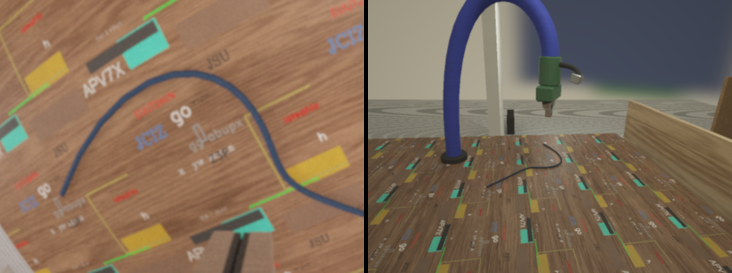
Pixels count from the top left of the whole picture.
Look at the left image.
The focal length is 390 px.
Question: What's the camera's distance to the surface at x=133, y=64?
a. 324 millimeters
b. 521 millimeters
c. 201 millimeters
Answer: a.

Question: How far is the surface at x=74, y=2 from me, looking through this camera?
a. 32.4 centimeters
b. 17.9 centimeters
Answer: a.

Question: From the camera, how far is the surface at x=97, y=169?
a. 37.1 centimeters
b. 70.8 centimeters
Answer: a.

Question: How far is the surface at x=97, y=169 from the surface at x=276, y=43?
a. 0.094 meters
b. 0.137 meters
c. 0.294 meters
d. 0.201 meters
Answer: d.

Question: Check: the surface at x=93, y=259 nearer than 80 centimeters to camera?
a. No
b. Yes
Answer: b.

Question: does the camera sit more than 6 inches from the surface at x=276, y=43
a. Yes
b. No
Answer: a.

